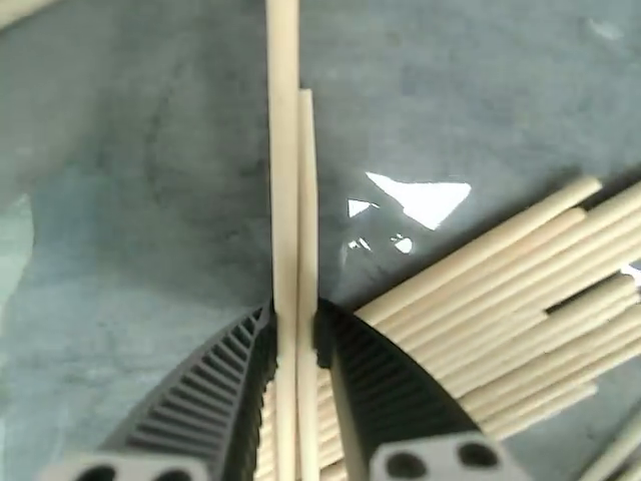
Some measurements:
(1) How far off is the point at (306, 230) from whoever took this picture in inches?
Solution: 4.4 inches
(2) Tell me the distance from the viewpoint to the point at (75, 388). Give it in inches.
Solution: 5.2 inches
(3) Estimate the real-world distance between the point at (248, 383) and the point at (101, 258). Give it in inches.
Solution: 1.9 inches
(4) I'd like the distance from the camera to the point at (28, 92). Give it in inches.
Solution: 3.6 inches
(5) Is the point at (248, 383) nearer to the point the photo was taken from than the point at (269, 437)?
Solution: yes
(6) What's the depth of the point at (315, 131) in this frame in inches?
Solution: 4.0 inches
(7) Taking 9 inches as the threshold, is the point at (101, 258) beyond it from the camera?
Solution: no
